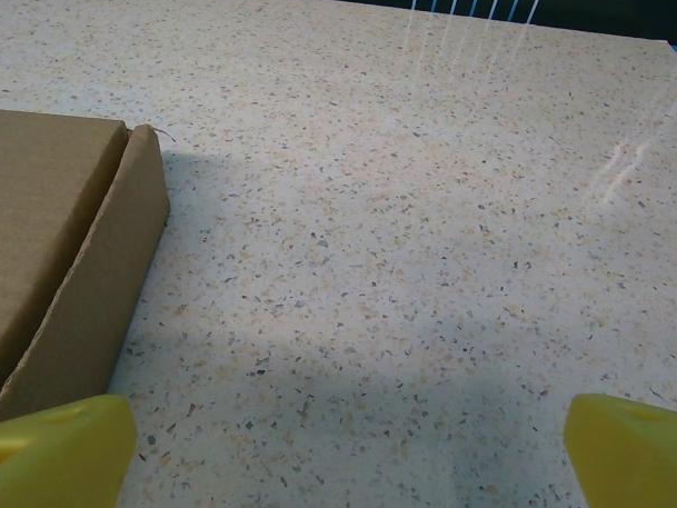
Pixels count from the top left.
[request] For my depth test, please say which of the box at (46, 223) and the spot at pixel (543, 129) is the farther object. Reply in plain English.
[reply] That would be the spot at pixel (543, 129).
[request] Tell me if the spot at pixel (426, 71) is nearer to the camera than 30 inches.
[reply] Yes.
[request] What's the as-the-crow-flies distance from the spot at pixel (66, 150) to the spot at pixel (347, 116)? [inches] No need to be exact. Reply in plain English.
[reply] Looks like 6 inches.
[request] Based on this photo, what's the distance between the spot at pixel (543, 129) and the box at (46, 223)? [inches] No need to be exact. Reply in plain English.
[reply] Around 11 inches, point to point.
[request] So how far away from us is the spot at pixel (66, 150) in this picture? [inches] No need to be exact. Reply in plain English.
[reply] Approximately 6 inches.
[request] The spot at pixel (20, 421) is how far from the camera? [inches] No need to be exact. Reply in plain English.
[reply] The camera is 3 inches from the spot at pixel (20, 421).
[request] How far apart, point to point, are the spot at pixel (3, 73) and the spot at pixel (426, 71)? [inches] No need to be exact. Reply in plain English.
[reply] Roughly 11 inches in a straight line.
